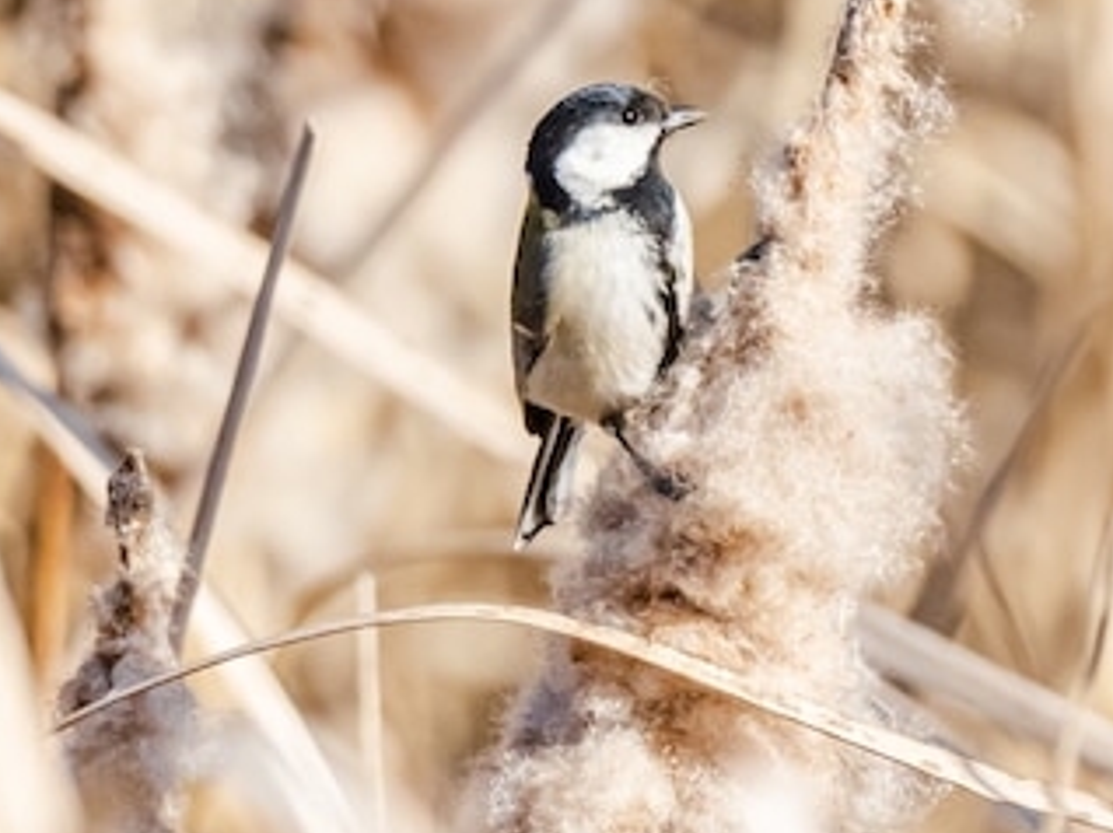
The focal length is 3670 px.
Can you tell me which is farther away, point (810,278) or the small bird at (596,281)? The small bird at (596,281).
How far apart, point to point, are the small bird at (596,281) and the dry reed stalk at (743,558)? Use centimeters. 14.8 cm.
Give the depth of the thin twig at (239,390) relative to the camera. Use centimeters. 97.9 cm.
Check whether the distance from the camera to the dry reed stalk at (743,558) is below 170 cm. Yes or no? Yes.
